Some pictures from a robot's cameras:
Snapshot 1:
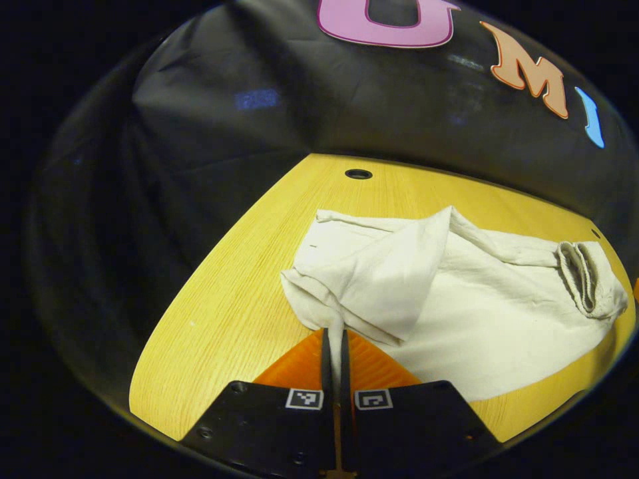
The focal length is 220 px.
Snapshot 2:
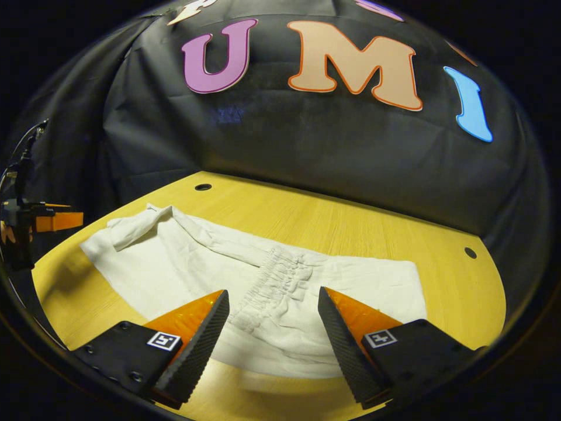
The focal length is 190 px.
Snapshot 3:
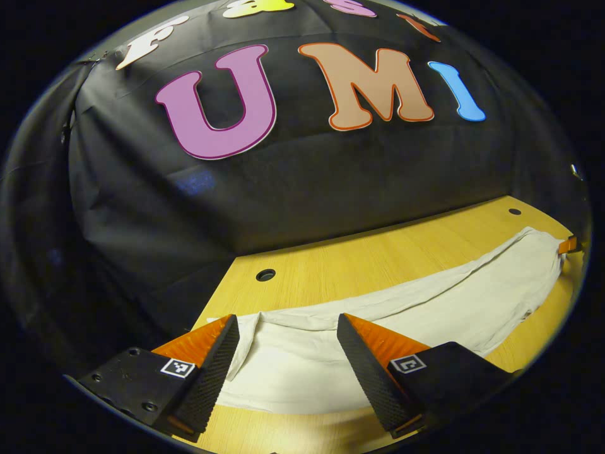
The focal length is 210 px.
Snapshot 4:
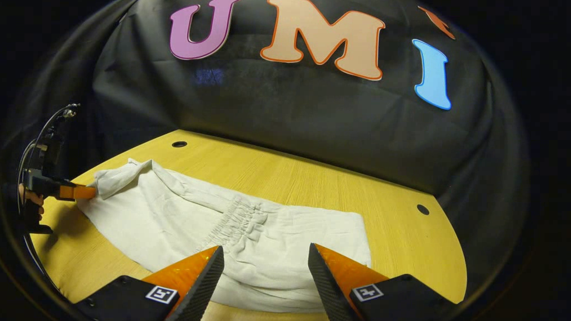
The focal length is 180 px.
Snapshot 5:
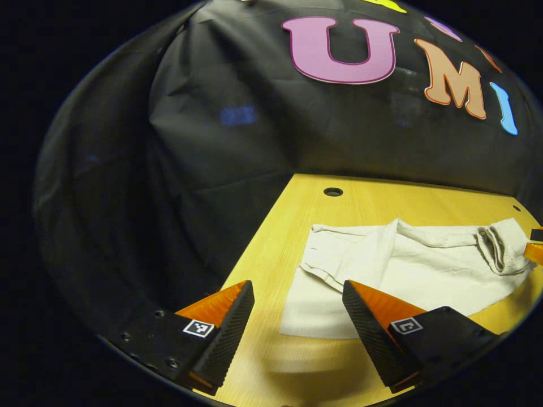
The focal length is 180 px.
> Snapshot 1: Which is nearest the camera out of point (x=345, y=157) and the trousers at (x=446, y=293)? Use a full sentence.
Checking point (x=345, y=157) against the trousers at (x=446, y=293), the one with less depth is the trousers at (x=446, y=293).
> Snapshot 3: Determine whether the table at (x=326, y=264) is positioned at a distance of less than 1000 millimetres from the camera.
Yes
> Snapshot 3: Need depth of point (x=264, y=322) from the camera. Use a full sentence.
In camera coordinates, point (x=264, y=322) has a depth of 314 millimetres.
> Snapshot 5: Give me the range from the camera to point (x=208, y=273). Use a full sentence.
Looking through the camera, point (x=208, y=273) is about 691 millimetres away.
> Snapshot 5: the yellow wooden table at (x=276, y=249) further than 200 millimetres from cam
Yes
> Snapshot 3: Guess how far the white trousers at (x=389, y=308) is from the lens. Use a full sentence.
The white trousers at (x=389, y=308) appear at a camera distance of 284 millimetres.
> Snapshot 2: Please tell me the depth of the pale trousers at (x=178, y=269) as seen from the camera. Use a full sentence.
Seen from the camera, the pale trousers at (x=178, y=269) lie at a depth of 251 millimetres.
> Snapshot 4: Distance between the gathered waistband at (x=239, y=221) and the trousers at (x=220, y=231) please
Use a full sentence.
Measured point to point, the gathered waistband at (x=239, y=221) and the trousers at (x=220, y=231) are 36 millimetres apart.
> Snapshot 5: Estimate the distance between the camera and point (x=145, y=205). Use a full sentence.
Along the camera's viewing axis, point (x=145, y=205) is 487 millimetres out.
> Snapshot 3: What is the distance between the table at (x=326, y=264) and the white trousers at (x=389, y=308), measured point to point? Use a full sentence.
The white trousers at (x=389, y=308) lie at a distance from the table at (x=326, y=264) of about 211 millimetres.
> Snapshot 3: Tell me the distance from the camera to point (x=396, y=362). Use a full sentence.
The image puts point (x=396, y=362) at a depth of 66 millimetres.
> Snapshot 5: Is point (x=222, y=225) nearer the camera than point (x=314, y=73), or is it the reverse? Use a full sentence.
Measured from the camera, the closer of point (x=222, y=225) and point (x=314, y=73) is point (x=314, y=73).
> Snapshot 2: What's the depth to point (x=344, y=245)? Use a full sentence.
The camera is separated from point (x=344, y=245) by 370 millimetres.
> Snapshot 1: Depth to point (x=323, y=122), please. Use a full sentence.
Judging by eye, point (x=323, y=122) is 400 millimetres from the camera.
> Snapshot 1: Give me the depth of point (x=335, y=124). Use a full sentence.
The camera is separated from point (x=335, y=124) by 399 millimetres.
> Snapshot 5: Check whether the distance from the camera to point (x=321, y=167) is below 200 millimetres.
No
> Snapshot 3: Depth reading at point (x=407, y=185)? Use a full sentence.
Point (x=407, y=185) is at a depth of 485 millimetres.
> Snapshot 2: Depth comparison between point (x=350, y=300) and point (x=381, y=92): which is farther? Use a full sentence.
Between point (x=381, y=92) and point (x=350, y=300), the one that lies farther from the camera is point (x=381, y=92).
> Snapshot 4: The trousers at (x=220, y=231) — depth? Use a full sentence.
Seen from the camera, the trousers at (x=220, y=231) lie at a depth of 221 millimetres.
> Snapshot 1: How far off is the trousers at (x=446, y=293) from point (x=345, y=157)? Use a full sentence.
Going straight from point (x=345, y=157) to the trousers at (x=446, y=293) covers 413 millimetres.
